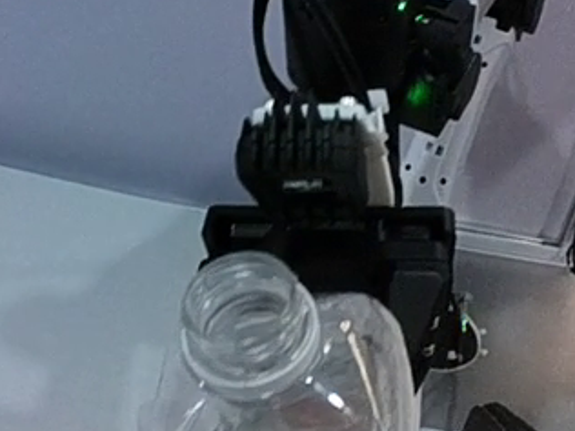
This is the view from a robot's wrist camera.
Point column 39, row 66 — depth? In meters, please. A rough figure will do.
Roughly 0.71m
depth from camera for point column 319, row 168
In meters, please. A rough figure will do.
Roughly 0.19m
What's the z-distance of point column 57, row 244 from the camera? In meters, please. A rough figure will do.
Roughly 0.66m
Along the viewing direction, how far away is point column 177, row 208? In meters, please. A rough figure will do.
Roughly 0.74m
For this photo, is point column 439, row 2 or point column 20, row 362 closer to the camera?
Point column 439, row 2
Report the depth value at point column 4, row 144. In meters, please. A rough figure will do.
Roughly 0.78m
